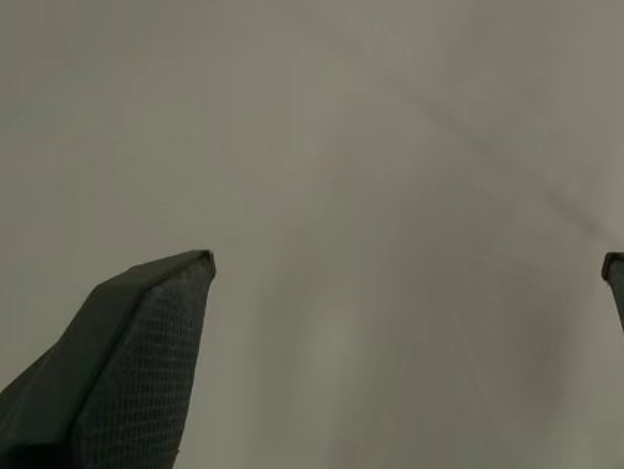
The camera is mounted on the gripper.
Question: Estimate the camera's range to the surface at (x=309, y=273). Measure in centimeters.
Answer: About 20.6 cm from the camera.

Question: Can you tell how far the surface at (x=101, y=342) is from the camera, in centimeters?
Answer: I'd say 6.9 cm.

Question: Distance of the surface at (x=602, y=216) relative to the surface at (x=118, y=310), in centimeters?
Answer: About 22.7 cm apart.

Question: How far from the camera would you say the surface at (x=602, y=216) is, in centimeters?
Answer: Roughly 24.3 cm from the viewpoint.

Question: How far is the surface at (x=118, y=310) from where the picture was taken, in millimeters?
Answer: Roughly 74 mm from the viewpoint.

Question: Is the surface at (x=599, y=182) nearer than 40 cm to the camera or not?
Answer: Yep

